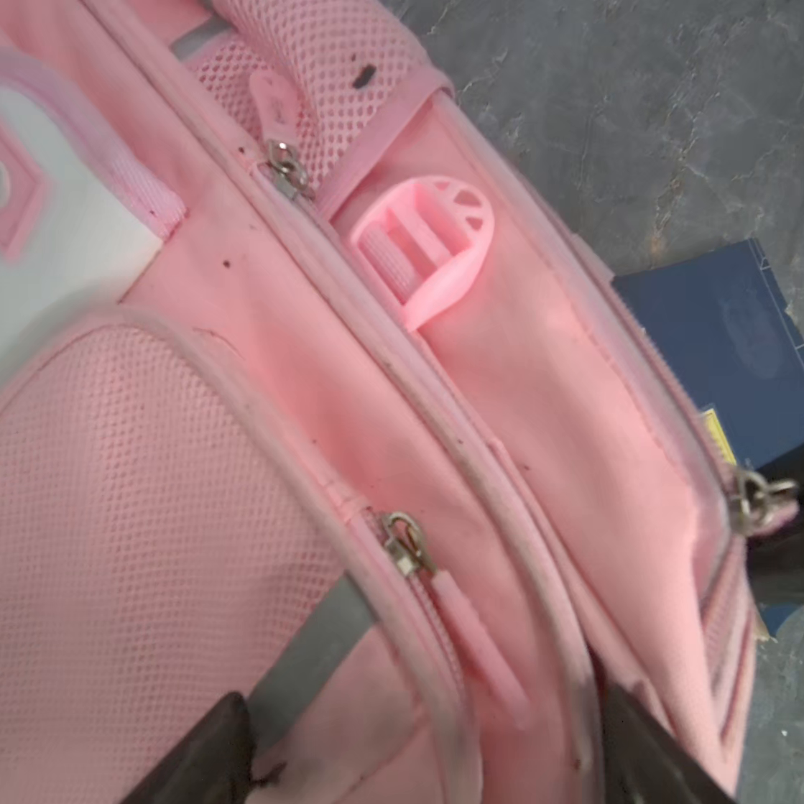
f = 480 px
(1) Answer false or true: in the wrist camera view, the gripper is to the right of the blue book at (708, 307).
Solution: False
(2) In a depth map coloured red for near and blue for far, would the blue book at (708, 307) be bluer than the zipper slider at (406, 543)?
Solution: Yes
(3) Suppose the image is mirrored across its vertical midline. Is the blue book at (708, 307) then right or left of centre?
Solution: Left
